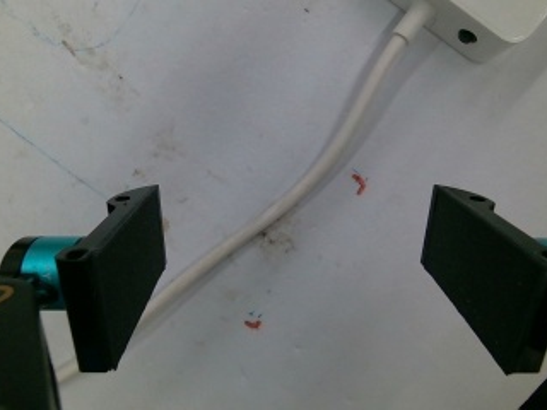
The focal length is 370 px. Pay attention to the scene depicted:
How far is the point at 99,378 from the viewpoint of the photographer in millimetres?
216

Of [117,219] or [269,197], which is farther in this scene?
[269,197]

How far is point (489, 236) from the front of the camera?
85 millimetres

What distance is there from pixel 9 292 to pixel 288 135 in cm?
15.2

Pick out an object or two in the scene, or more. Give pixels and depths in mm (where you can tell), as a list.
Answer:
- strip (479, 21): 160 mm
- cord (301, 187)

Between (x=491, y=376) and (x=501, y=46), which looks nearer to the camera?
(x=501, y=46)

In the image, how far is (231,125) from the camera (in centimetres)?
19.7

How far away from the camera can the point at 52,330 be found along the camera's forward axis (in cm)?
21.4

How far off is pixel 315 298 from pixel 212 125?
0.109 meters

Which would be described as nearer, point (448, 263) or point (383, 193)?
point (448, 263)

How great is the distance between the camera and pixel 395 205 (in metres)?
0.198

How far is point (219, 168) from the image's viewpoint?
200mm

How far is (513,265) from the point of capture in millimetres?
77

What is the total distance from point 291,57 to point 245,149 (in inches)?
2.10

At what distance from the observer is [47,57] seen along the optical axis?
19.8 centimetres

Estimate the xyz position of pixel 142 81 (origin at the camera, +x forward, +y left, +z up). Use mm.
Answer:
(197, 71, 67)

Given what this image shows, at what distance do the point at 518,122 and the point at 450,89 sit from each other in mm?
38

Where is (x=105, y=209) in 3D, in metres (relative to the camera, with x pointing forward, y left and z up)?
(0.205, 0.095, -0.002)
